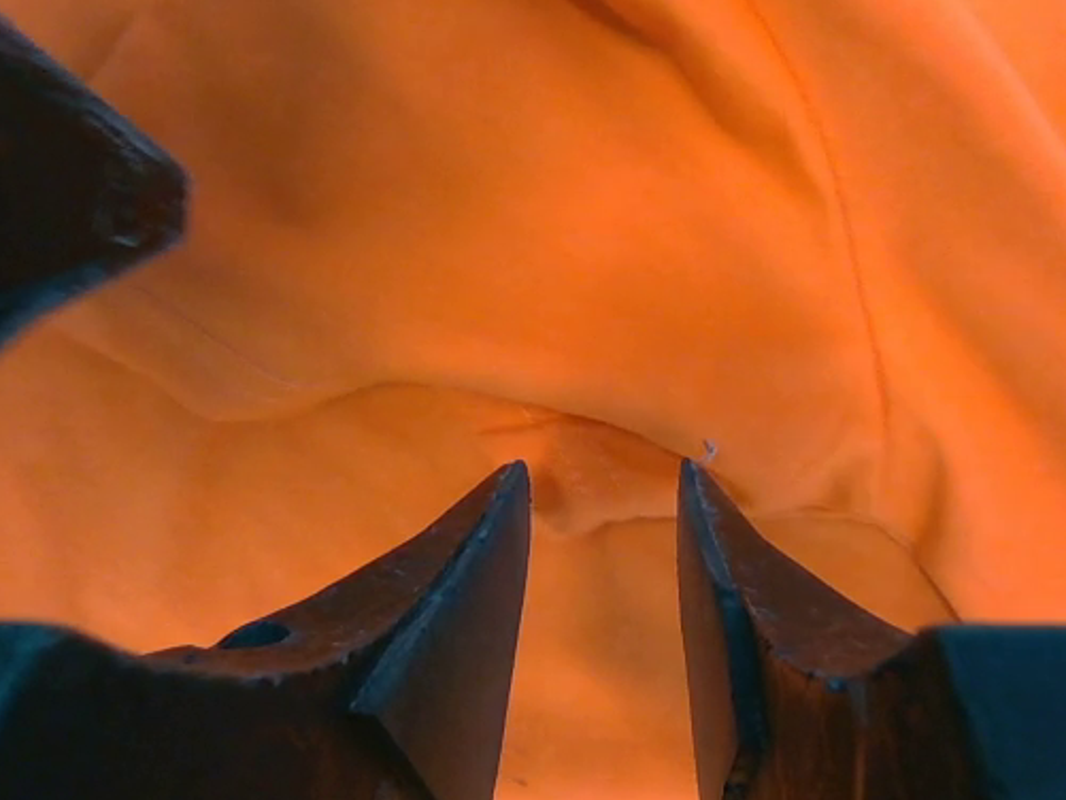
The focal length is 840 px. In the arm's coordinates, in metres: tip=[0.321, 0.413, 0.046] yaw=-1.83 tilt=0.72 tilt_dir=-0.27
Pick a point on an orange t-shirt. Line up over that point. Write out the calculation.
Orange t-shirt: pixel (837, 190)
Spot straight below the gripper: (604, 458)
Error right in the image ≈ 0.044 m
Error up in the image ≈ 0.052 m
Image right, in the arm's axes = (cos(yaw), sin(yaw)) = (cos(-1.83), sin(-1.83)) = (-0.256, -0.967)
Image up, in the arm's axes = (-sin(yaw), cos(yaw)) = (0.967, -0.256)
Move = error right × image right + error up × image up = 0.044 × (-0.256, -0.967) + 0.052 × (0.967, -0.256) = (0.039, -0.056) m
Goal = tip + move = (0.321, 0.413) + (0.039, -0.056) = (0.360, 0.357) m
Length of the move = √(0.039² + (-0.056)²) = 0.068 m
Lined up to begin with (within 0.02 m)? 0.068 ≥ 0.02, so no
